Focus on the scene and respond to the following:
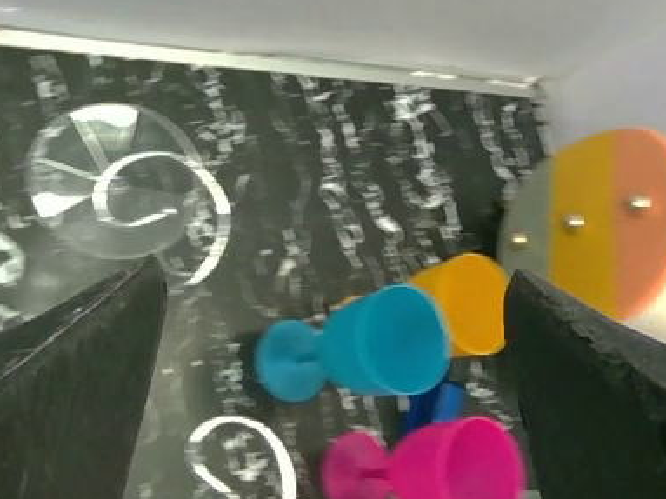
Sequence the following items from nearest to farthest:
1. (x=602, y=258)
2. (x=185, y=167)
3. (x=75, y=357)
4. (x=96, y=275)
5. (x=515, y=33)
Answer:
1. (x=75, y=357)
2. (x=96, y=275)
3. (x=185, y=167)
4. (x=602, y=258)
5. (x=515, y=33)

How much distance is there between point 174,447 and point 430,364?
0.717 feet

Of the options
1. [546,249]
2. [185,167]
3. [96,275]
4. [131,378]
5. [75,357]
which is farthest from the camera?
[546,249]

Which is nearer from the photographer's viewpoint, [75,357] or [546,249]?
[75,357]

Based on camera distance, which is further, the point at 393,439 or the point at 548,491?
the point at 393,439

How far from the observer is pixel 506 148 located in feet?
2.955

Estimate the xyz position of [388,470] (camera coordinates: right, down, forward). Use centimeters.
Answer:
(4.6, 17.8, 57.0)

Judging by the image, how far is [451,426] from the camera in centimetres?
52.7

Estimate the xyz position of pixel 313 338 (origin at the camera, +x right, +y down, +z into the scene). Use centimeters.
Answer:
(-1.8, 8.3, 65.7)

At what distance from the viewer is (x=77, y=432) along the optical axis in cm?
10.5

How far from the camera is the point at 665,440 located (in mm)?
76

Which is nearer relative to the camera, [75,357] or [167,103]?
[75,357]

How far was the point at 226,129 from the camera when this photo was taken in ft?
2.191

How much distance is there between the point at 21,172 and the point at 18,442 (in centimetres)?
51.9

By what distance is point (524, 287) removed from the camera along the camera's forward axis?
5.18 inches

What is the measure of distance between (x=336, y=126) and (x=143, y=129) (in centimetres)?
22.0

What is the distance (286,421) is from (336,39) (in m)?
0.407

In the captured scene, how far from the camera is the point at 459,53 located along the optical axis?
0.847 meters

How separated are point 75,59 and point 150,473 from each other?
359mm

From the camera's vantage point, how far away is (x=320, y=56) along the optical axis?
75.7cm

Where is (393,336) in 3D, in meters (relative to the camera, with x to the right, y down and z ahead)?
(0.050, 0.070, 0.563)

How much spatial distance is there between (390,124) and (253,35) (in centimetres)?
19.6

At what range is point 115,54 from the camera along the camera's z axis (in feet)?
2.039
